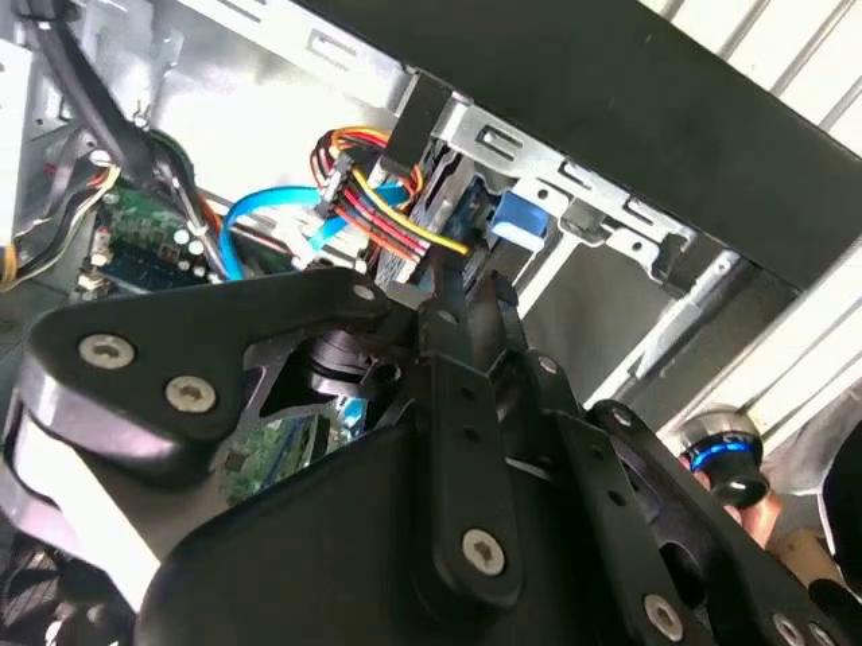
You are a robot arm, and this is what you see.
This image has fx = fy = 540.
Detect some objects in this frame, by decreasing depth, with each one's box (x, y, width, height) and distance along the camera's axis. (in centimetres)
green circuit board: [220, 417, 94, 88]; 41.8 cm
green circuit board: [109, 187, 76, 75]; 31.1 cm
blue flat cable: [220, 184, 188, 96]; 19.4 cm
multicolored power cable: [310, 127, 159, 135]; 16.8 cm

